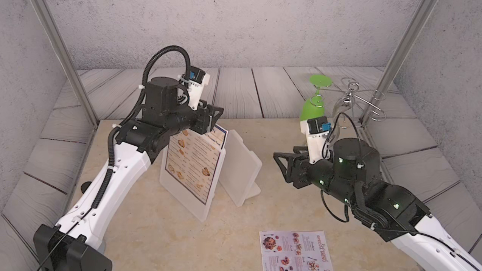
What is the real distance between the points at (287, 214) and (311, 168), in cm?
42.1
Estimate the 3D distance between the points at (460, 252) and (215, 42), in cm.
85.5
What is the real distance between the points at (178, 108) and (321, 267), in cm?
63.2
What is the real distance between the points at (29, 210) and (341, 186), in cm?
84.5
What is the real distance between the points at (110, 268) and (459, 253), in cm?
54.9
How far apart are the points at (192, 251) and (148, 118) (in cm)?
49.8
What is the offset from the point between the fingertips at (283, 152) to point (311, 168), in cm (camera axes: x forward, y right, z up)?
-10.0, 3.2, -2.9
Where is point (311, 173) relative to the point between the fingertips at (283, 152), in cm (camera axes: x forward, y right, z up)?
-10.0, 3.2, -3.7
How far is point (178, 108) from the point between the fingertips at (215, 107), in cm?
13.8
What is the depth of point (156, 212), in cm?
96.2
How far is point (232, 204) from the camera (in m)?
0.981
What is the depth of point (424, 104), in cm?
92.7
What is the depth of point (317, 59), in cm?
105.8
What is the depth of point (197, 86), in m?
0.653
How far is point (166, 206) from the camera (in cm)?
98.1
